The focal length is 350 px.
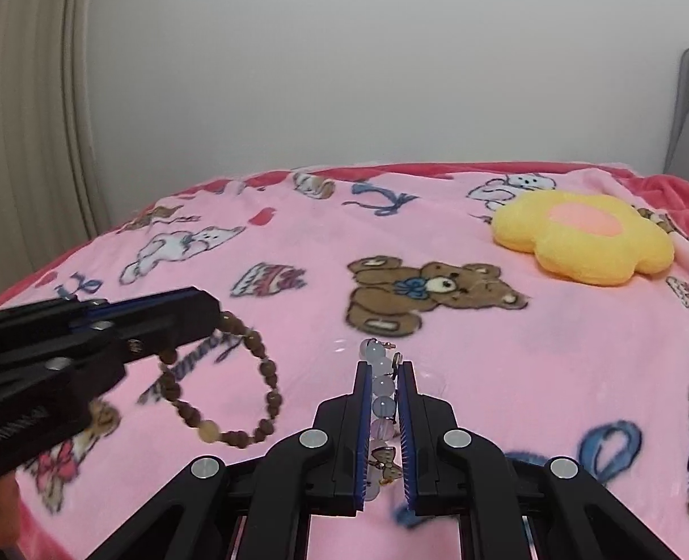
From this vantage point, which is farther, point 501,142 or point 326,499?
point 501,142

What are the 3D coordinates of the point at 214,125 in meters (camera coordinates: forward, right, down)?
(1.388, -0.599, -0.692)

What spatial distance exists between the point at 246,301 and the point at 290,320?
8.7 centimetres

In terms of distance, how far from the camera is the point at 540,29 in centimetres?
82.7

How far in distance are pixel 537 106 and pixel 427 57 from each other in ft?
1.385

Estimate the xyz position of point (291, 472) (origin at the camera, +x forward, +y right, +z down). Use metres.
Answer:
(0.067, -0.012, 0.041)

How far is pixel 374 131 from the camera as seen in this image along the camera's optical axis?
1.203 m

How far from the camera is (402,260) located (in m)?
0.507

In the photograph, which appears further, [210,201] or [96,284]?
[210,201]

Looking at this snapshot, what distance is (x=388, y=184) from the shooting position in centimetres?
84.2

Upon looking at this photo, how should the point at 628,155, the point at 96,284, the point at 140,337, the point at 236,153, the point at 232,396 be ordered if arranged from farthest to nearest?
the point at 236,153, the point at 628,155, the point at 96,284, the point at 232,396, the point at 140,337

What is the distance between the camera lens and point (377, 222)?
0.649 meters

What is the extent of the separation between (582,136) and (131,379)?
1.402 m

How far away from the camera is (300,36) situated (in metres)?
1.101

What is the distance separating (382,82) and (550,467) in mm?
1292

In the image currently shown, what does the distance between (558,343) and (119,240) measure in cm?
99.1

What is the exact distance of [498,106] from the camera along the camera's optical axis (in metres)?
1.020

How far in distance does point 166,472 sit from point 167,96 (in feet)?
5.710

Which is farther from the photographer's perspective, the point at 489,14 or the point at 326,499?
the point at 489,14

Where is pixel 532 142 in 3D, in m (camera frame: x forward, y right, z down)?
(1.033, 0.652, -0.496)

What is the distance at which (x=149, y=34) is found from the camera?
1258 mm

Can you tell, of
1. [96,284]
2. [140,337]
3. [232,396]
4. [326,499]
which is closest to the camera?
[326,499]

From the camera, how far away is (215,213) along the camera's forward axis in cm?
89.5
